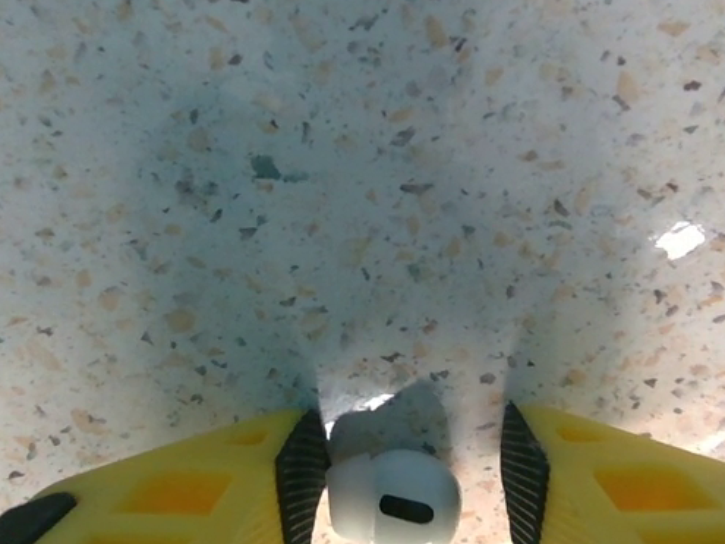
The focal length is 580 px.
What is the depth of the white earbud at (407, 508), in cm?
9.0
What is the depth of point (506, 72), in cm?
7.7
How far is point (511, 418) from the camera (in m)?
0.088
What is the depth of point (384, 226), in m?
0.082
